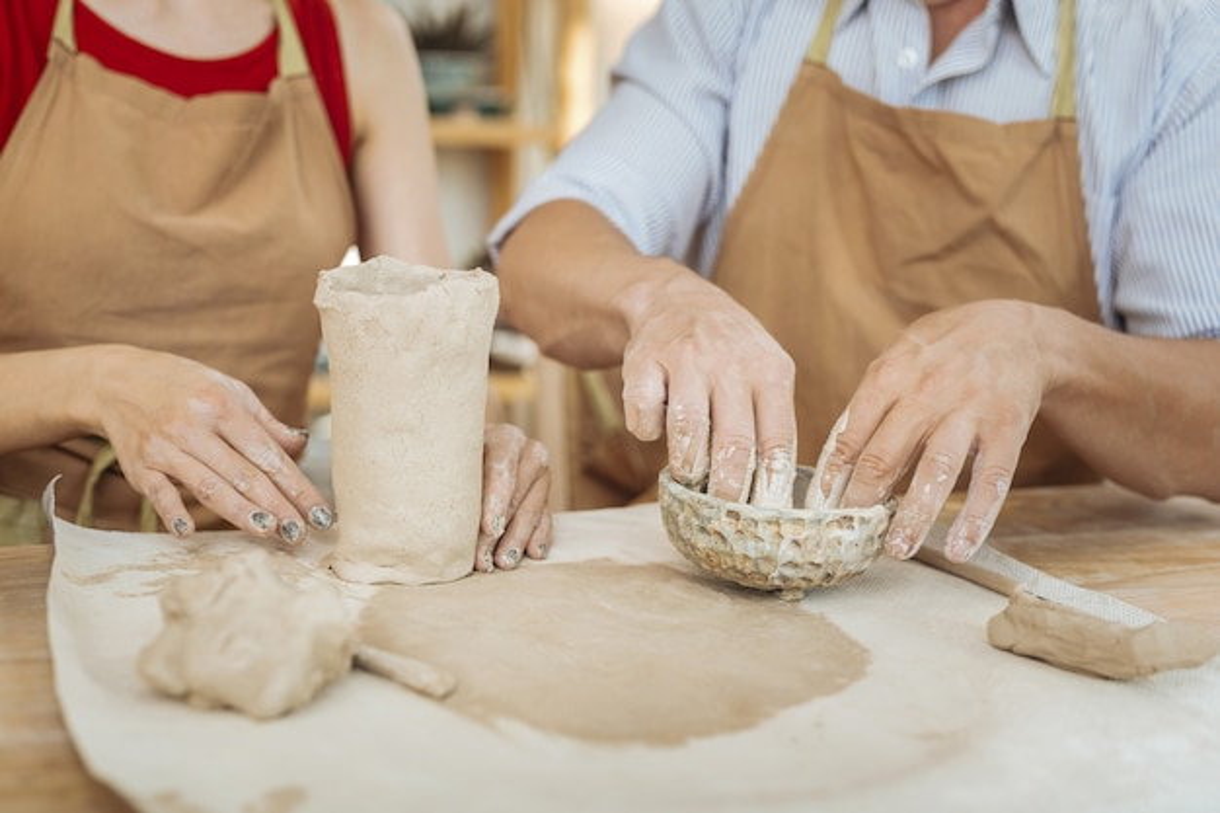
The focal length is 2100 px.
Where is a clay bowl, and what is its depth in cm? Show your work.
Pixel: (772, 539)
Endpoints: (665, 525), (879, 550)
Apparent size = √((879 - 665)² + (550 - 525)²) = 215 px
Actual size ≈ 14.0 cm
Depth = focal length × actual size / apparent size = 2100 × 14.0 / 215 = 136.7 cm
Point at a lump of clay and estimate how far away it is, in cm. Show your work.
Pixel: (250, 636)
Endpoints: (141, 654), (353, 624)
Apparent size = √((353 - 141)² + (654 - 624)²) = 214 px
Actual size ≈ 12.1 cm
Depth = focal length × actual size / apparent size = 2100 × 12.1 / 214 = 118.7 cm
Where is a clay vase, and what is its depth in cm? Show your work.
Pixel: (408, 418)
Endpoints: (408, 266), (408, 581)
Apparent size = 581 - 266 = 315 px
Actual size ≈ 20.5 cm
Depth = focal length × actual size / apparent size = 2100 × 20.5 / 315 = 136.7 cm
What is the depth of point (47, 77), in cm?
172.0
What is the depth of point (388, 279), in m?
1.363
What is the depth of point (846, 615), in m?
1.373
